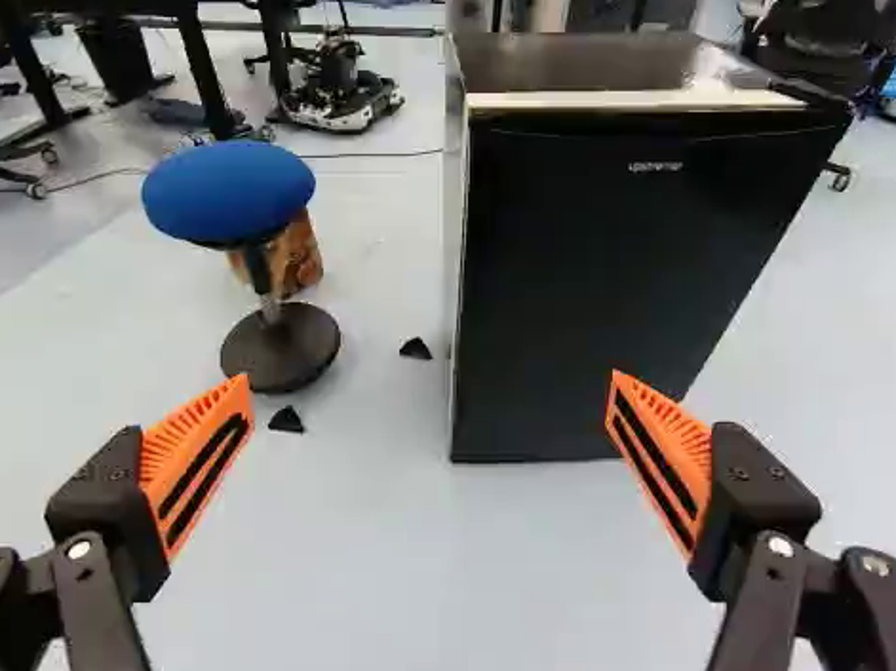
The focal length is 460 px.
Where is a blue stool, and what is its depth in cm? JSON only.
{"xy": [227, 196], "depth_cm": 84.4}
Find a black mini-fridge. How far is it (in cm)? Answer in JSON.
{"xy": [628, 172], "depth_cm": 57.0}
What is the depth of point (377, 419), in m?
1.119
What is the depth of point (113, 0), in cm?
164.1
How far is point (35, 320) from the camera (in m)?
1.380
